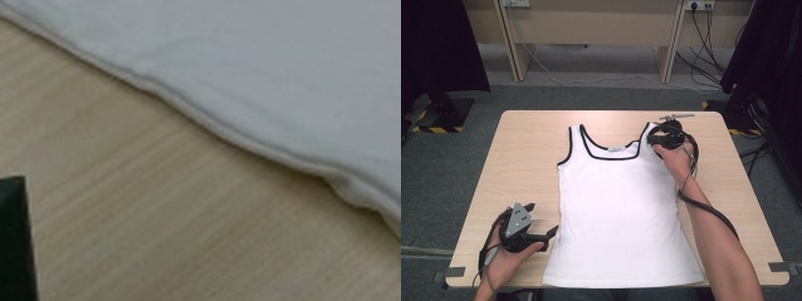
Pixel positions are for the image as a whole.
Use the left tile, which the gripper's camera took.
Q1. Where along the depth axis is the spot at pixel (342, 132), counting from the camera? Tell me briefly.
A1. Close to 163 mm.

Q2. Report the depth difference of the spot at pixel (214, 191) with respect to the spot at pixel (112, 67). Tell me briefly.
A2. About -40 mm.

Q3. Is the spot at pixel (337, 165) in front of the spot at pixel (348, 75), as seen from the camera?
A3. Yes.

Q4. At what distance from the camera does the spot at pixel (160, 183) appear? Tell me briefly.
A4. I'd say 163 mm.

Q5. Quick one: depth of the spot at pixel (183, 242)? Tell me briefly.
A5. Roughly 147 mm from the viewpoint.

